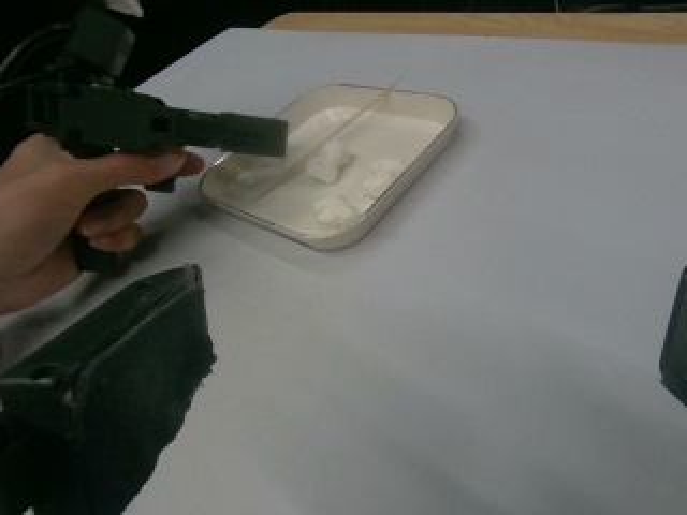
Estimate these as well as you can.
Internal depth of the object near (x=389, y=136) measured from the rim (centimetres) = 1.6
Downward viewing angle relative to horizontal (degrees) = 43
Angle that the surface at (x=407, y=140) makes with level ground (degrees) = 1
